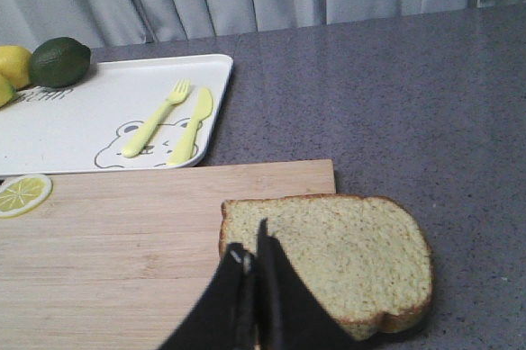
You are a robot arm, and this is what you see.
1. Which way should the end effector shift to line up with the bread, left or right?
right
